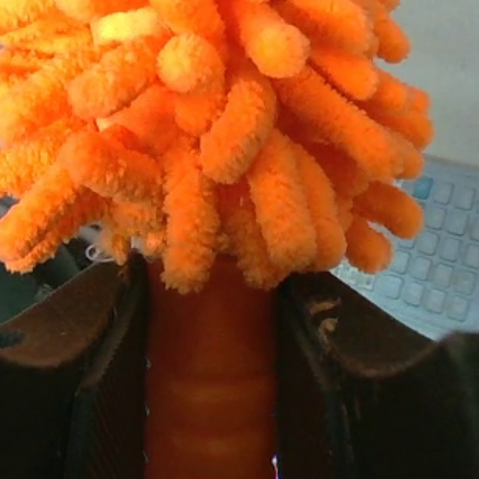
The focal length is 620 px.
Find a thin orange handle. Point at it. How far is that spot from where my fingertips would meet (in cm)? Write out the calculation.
Where the fingertips would meet: at (216, 231), depth ≈ 14.9 cm
Thin orange handle: at (212, 339), depth ≈ 8.9 cm
Forward = object depth − fingertip depth = 8.9 − 14.9 = -6.0 cm
Right of the fingertips ≈ 0.0 cm
Down from the fingertips ≈ 0.8 cm
Straight-line distance = √(forward² + right² + down²) = √((-6.0)² + 0.0² + 0.8²) = 6.1 cm
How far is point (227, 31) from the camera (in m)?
0.085
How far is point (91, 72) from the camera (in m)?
0.081
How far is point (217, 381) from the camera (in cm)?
8.8
